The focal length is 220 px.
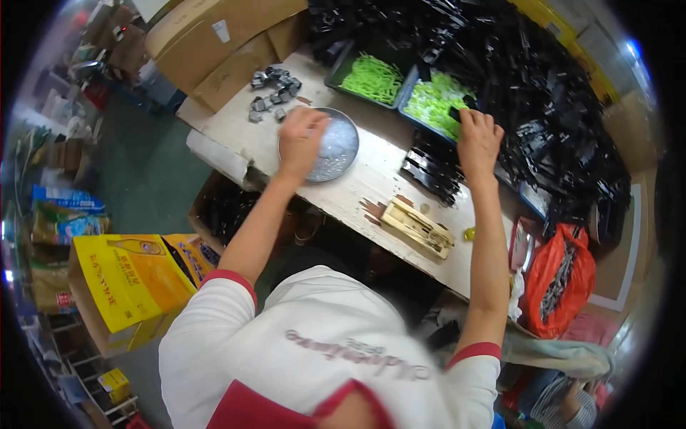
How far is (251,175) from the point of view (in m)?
0.401

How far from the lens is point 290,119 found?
297mm

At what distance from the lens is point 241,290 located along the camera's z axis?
23.5cm

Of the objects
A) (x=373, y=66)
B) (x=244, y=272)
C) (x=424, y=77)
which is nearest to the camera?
(x=244, y=272)

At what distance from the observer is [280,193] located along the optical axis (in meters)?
0.308

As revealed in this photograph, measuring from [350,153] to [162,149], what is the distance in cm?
152.0

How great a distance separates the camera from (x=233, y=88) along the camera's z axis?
408 mm

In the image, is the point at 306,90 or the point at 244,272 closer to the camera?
the point at 244,272

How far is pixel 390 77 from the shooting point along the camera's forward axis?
1.313 ft

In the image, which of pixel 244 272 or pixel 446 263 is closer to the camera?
pixel 244 272

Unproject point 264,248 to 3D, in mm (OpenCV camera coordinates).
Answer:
(-111, 63, 325)

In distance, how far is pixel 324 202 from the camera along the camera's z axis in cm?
39.1

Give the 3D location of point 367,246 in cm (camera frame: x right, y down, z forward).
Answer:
(7.8, 9.6, 53.0)

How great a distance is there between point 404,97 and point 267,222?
312mm

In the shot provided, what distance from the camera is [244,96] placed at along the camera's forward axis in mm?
422

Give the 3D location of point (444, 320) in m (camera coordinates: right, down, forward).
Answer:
(0.419, 0.436, 0.695)

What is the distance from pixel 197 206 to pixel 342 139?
61.0 centimetres

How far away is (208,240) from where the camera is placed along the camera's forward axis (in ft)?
2.257

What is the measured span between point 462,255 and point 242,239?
15.22 inches

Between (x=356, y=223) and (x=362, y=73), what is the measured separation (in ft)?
0.984

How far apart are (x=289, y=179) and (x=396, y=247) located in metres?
0.215

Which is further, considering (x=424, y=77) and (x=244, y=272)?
(x=424, y=77)

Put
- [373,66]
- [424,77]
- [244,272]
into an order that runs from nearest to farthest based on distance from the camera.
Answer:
1. [244,272]
2. [424,77]
3. [373,66]
